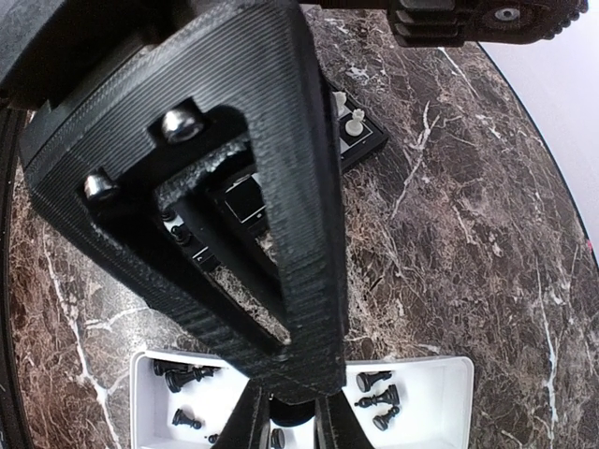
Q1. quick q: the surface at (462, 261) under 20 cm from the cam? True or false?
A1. False.

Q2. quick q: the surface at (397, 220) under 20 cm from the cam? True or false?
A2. False.

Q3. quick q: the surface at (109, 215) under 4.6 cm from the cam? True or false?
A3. False.

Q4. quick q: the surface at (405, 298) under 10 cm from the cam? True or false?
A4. False.

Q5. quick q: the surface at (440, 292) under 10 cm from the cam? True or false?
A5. False.

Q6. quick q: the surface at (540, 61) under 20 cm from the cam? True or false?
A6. False.

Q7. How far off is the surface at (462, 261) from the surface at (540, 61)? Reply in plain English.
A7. The distance of the surface at (540, 61) from the surface at (462, 261) is about 33.8 cm.

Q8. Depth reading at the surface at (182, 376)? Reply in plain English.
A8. The surface at (182, 376) lies at roughly 23.2 cm from the camera.

